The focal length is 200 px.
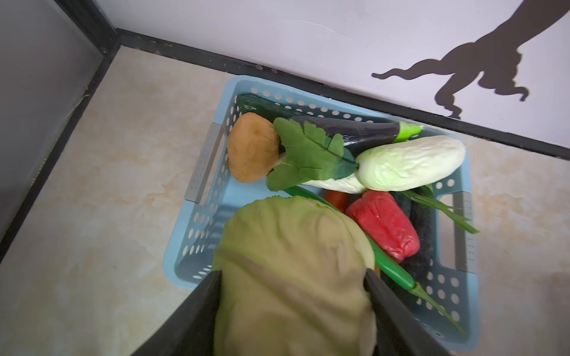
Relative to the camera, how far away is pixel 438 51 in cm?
28.6

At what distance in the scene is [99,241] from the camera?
0.791 ft

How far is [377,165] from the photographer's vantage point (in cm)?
19.5

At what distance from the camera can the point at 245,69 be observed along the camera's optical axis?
1.144 feet

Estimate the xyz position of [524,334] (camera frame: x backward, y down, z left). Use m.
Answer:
(-0.270, 0.211, -0.320)

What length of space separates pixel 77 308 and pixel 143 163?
165 mm

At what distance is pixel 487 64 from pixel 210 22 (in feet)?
1.37

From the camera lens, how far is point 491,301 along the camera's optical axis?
0.28 m

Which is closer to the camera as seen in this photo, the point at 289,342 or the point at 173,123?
the point at 289,342

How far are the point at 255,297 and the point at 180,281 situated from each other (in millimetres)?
130

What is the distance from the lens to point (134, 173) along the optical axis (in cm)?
26.7

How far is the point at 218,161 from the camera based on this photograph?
225mm

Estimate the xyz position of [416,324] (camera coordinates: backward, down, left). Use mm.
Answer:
(-63, 46, -41)

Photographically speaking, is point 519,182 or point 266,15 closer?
point 266,15

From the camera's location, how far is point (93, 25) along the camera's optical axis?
0.31 meters

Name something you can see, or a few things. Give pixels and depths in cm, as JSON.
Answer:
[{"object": "round green cabbage", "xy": [293, 246], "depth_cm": 8.2}, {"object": "blue basket", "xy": [209, 190], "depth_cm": 21.8}]

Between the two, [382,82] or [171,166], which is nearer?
[171,166]

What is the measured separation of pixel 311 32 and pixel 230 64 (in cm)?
14.6
